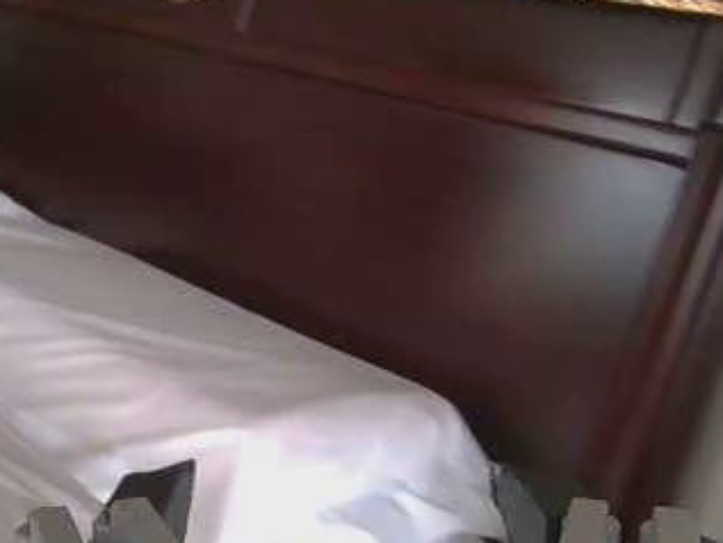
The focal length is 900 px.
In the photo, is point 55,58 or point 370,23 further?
point 55,58

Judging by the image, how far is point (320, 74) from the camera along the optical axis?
1142 mm

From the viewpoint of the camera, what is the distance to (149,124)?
50.70 inches

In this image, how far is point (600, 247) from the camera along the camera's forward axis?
947 mm

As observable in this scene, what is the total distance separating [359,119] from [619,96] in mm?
315

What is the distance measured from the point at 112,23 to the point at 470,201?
0.671 m

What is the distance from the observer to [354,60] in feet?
3.676

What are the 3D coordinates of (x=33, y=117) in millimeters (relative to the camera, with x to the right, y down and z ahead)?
(-535, -250, 1423)

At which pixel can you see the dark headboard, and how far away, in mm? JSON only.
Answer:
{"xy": [338, 165], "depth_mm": 1120}

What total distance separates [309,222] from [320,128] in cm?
12.0

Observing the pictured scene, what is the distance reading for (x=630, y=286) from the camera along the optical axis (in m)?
0.929

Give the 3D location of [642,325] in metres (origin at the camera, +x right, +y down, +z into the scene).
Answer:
(0.279, 0.054, 0.907)

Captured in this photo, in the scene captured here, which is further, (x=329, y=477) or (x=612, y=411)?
(x=612, y=411)

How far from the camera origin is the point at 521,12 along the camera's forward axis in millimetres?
1016

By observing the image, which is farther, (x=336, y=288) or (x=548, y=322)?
(x=336, y=288)

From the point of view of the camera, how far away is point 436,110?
3.470 feet

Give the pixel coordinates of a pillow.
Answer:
(158, 368)

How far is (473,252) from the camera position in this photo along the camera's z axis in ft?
3.340

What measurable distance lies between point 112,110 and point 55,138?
12.6 centimetres
